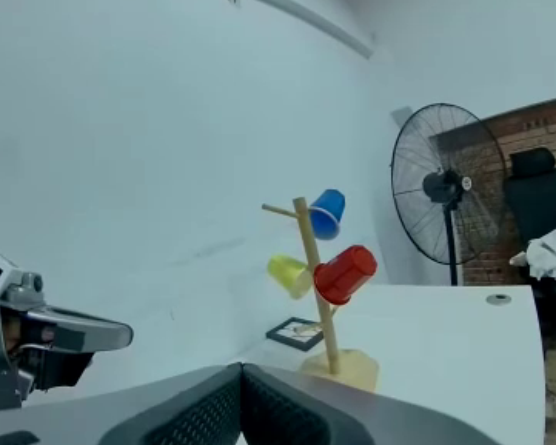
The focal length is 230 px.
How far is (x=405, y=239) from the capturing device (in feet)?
4.43

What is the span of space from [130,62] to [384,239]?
124.1 cm

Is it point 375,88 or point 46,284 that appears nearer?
point 46,284

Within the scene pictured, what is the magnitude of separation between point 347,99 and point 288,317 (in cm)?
113.4

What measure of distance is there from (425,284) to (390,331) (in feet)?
4.34

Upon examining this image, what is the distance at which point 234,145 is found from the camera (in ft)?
2.16

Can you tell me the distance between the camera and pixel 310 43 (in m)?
1.10

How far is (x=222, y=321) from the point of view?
0.53 m

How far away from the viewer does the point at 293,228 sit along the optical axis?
744 millimetres

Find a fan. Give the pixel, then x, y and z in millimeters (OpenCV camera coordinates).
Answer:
(445, 185), at (823, -198, 1044)

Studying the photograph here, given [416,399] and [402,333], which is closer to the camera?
[416,399]

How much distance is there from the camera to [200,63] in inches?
24.97

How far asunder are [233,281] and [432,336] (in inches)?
19.02

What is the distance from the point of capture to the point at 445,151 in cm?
105.3

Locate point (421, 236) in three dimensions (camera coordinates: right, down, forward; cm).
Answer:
(67.9, 5.0, 103.3)

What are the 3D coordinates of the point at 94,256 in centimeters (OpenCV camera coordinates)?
(-36.5, 5.9, 37.6)

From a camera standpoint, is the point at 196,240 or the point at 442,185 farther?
the point at 442,185

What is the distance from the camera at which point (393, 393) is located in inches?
11.92

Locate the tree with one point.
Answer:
(316, 296)
